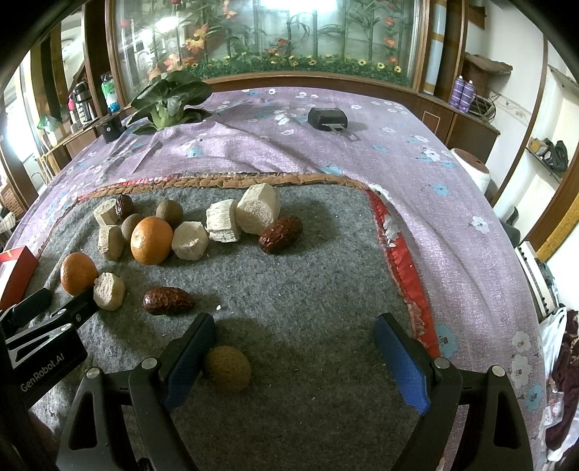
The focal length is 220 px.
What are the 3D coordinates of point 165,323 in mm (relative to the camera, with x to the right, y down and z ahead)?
(-75, 39, 115)

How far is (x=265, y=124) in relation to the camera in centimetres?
30.0

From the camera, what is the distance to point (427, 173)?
219mm

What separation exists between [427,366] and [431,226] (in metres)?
0.140

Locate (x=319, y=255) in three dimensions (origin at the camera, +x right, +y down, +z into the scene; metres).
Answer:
(0.018, -0.001, 0.143)

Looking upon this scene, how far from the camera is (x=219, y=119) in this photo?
326 mm

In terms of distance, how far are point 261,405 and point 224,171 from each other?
0.196 m

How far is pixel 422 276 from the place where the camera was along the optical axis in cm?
13.4

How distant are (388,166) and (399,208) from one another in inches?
3.33

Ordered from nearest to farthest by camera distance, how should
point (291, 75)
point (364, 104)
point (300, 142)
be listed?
point (300, 142), point (364, 104), point (291, 75)

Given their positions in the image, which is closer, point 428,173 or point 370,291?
point 370,291

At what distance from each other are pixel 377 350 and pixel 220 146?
9.97 inches

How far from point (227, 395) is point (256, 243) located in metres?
0.097

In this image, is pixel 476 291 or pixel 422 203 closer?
pixel 476 291

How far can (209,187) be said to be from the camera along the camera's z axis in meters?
0.184

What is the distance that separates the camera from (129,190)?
0.188 m

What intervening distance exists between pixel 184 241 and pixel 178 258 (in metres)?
0.017

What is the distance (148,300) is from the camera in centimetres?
11.0

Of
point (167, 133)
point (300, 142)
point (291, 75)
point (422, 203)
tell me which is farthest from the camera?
point (291, 75)

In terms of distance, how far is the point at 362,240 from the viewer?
150 mm

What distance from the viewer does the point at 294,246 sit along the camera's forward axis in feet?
0.486

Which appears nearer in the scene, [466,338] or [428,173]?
[466,338]

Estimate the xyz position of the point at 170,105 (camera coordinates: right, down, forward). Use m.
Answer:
(-0.195, -0.244, 0.258)
